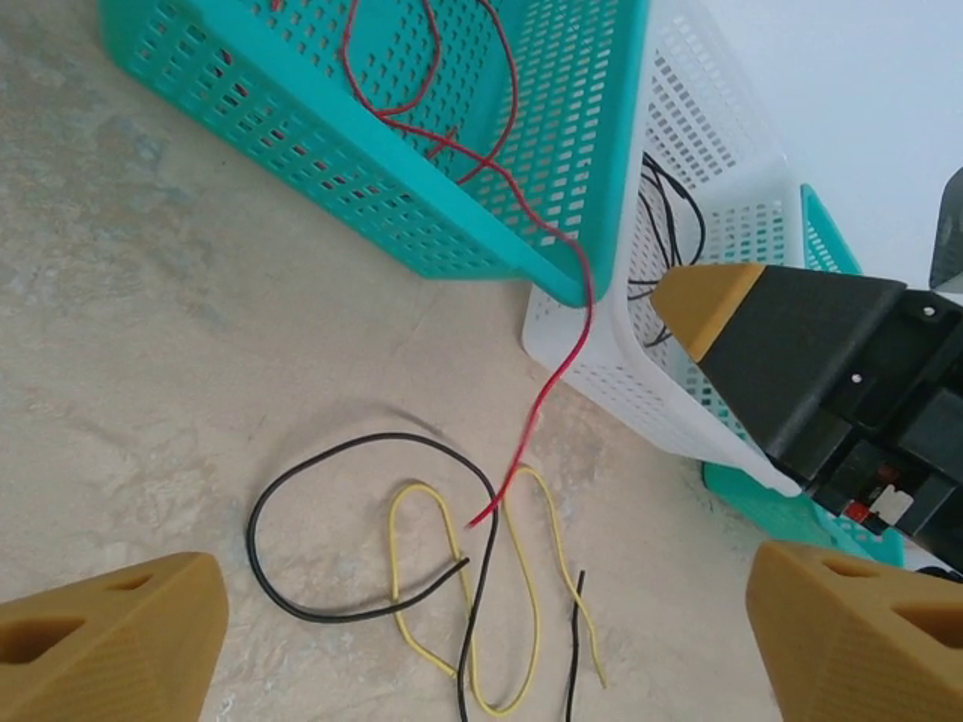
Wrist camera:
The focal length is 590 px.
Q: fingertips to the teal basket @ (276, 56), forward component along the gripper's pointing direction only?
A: Roughly 134 mm
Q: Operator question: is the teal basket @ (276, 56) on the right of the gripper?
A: No
